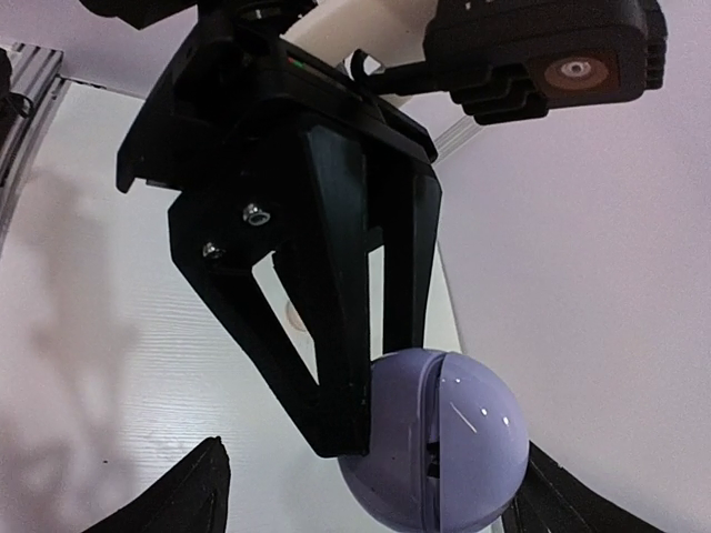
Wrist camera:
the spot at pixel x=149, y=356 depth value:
35.1 cm
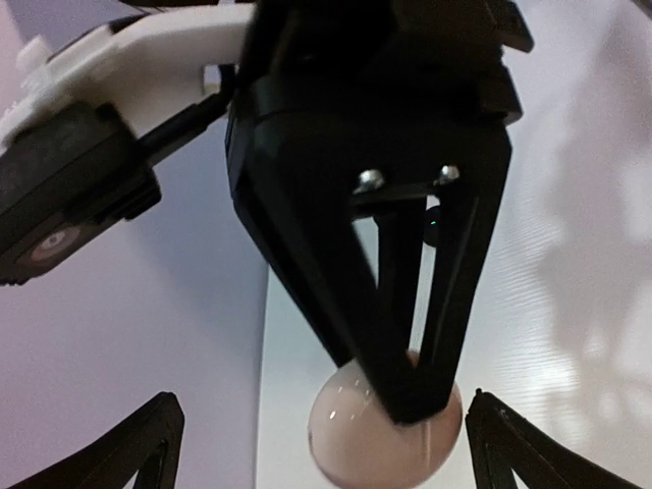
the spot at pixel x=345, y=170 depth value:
6.6 cm
